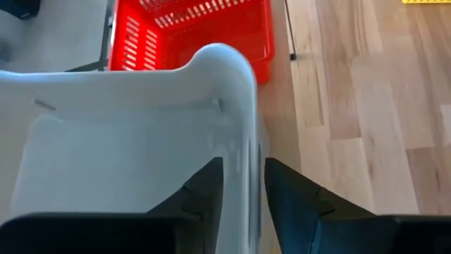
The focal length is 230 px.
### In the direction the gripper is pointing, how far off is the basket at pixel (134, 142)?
Around 63 mm

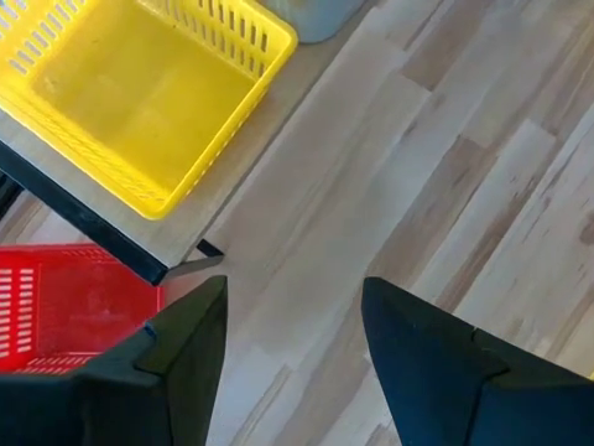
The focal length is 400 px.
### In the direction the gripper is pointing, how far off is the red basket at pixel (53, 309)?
Around 236 mm

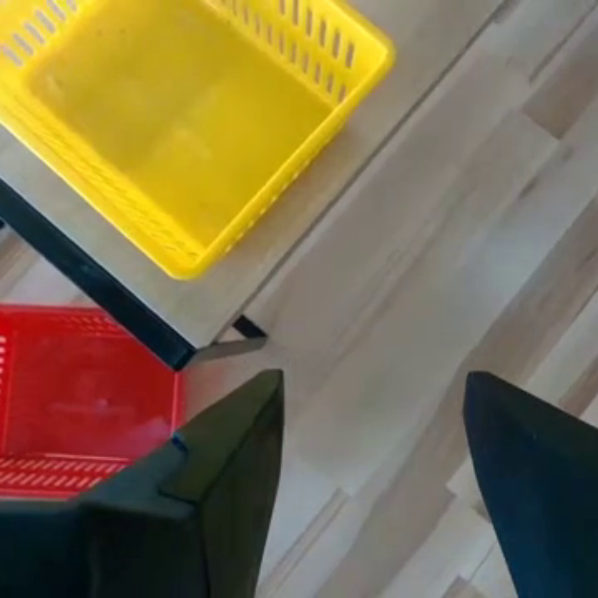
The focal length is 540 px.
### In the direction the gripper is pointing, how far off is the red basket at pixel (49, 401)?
Around 234 mm

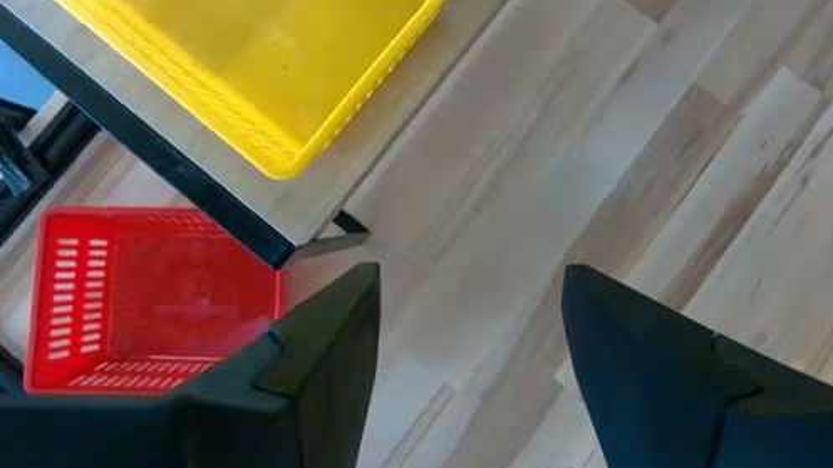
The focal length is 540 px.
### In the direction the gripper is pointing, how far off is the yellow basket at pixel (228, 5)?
Around 163 mm

